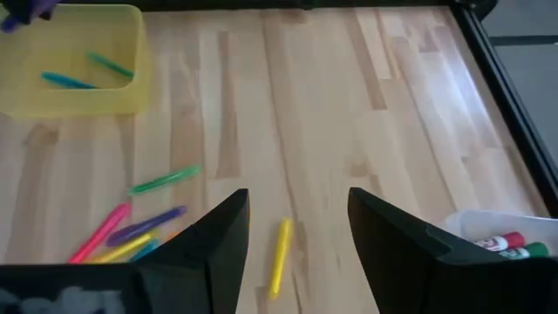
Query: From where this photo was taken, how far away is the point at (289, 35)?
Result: 44.9cm
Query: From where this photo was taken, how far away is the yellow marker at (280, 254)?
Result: 32.3cm
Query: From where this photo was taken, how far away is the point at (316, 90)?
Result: 41.6cm
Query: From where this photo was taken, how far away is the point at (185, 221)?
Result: 32.9cm
